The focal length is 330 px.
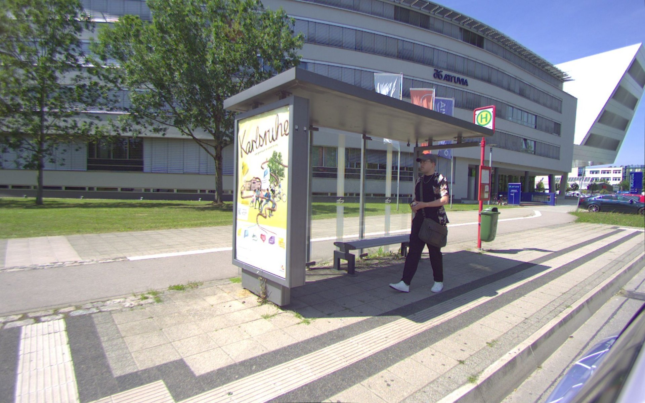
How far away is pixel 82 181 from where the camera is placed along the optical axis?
1011 inches

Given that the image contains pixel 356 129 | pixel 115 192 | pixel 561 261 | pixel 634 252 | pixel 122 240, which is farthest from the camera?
pixel 115 192

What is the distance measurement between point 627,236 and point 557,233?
1.85 meters

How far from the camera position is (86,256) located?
18.2ft

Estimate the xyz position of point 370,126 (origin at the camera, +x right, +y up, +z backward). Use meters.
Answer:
(0.88, 1.15, -5.58)

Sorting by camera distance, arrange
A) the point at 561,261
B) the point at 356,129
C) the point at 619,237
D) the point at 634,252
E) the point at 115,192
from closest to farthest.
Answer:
the point at 356,129, the point at 561,261, the point at 634,252, the point at 619,237, the point at 115,192

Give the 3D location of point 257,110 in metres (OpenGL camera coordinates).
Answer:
(-0.70, 0.97, -3.87)

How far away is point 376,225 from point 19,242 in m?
8.91

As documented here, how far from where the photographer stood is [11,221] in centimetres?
857

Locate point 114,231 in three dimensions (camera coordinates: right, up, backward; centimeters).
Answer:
(-488, -78, -798)

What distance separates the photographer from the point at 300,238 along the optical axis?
8.14 m

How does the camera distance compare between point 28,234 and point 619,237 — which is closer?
point 28,234

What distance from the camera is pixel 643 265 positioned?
6913mm

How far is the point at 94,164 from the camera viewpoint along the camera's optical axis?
2582cm

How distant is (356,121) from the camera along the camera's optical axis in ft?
16.9

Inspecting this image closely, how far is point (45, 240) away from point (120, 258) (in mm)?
2363

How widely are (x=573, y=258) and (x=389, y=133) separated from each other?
14.7 feet

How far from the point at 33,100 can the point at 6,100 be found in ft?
2.91

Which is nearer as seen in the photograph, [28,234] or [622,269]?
[622,269]

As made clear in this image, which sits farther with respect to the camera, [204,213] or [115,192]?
[115,192]

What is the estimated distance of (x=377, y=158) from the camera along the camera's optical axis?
30410mm

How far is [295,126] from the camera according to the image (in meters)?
3.32

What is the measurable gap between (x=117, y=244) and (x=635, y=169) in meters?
47.3
